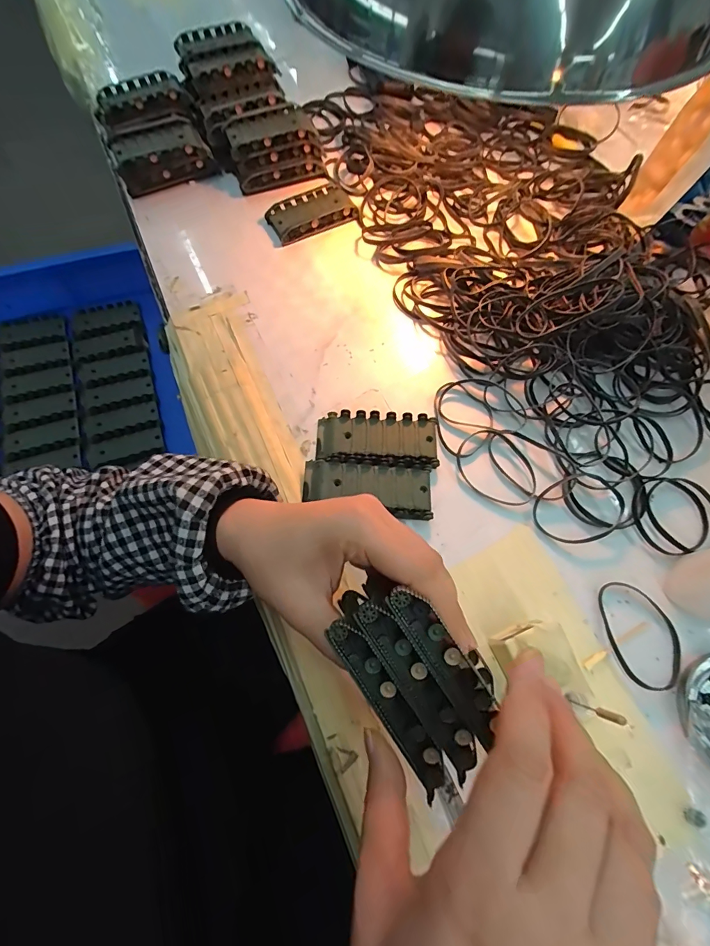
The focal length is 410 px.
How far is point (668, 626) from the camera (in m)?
0.28
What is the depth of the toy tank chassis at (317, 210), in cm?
43.3
